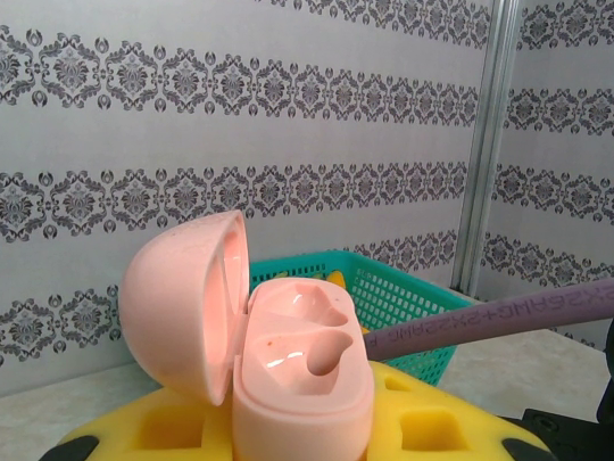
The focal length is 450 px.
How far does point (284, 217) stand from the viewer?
0.638 metres

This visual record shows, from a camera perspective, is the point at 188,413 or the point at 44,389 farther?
the point at 44,389

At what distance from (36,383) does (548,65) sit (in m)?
0.877

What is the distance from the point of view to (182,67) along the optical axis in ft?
1.644

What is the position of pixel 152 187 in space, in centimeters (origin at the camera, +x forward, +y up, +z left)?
(51.4, 5.0, 17.9)

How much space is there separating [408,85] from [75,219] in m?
0.529

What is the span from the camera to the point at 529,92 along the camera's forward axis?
78.4cm

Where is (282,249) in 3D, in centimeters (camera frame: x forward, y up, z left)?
(64.9, -2.8, 3.6)

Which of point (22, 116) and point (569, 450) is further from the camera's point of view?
point (22, 116)

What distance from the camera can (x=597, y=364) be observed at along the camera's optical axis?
618mm

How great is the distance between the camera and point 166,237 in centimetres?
7.0

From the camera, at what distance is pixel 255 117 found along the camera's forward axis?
572 mm

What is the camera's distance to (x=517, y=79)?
2.617 ft

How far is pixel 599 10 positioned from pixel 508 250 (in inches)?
16.24

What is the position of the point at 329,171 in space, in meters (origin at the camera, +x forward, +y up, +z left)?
(0.666, 0.088, -0.033)

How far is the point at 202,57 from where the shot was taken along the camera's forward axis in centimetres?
51.3

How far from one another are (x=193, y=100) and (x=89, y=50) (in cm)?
12.0

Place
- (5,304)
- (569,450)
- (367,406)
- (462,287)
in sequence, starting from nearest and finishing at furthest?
(367,406)
(569,450)
(5,304)
(462,287)

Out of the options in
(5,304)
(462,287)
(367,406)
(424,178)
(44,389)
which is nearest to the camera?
(367,406)

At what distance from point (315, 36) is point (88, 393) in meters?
0.517

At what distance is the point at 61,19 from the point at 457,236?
29.55 inches

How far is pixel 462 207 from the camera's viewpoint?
0.886m

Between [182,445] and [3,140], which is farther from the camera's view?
[3,140]
